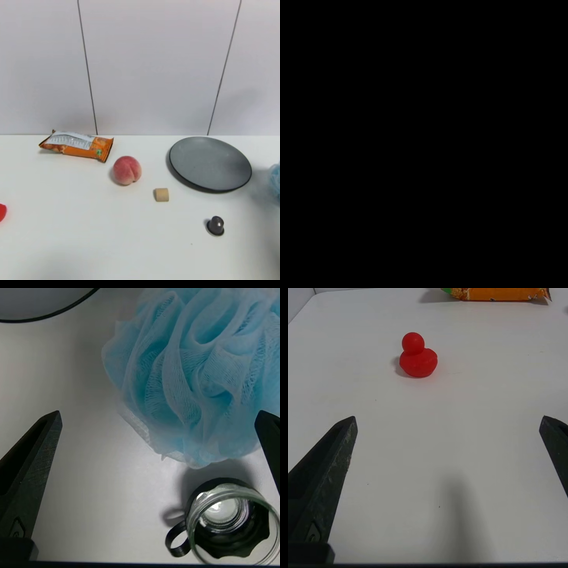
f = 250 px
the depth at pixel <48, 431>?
10.9 cm

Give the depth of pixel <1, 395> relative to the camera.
24.4 cm

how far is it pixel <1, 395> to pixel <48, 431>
16.8 cm

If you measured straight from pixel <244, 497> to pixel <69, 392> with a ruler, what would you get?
18.2 cm

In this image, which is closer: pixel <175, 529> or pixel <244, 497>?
Pixel <244, 497>

